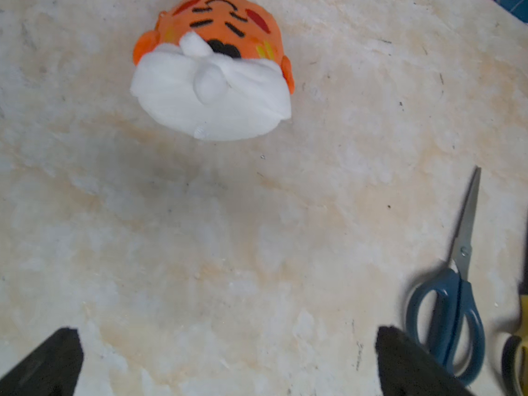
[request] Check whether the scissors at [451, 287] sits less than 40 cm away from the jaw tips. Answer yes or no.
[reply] yes
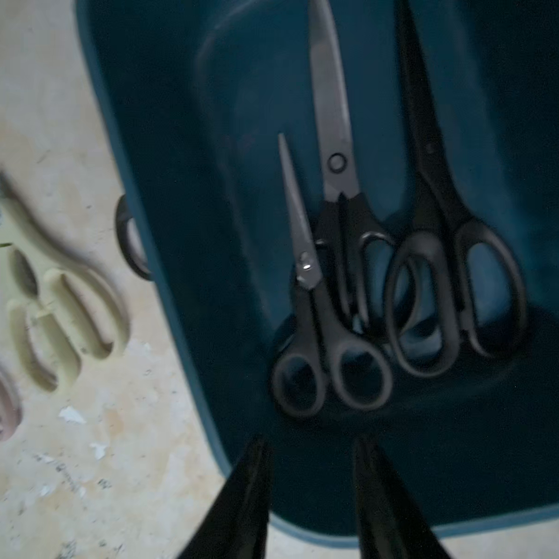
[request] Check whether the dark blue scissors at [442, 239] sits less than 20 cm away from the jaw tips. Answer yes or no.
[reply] yes
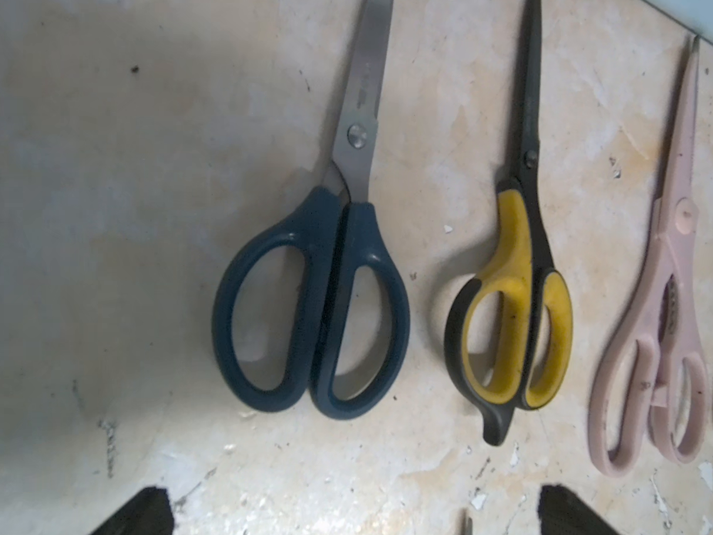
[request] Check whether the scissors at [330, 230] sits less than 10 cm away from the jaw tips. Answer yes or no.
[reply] yes
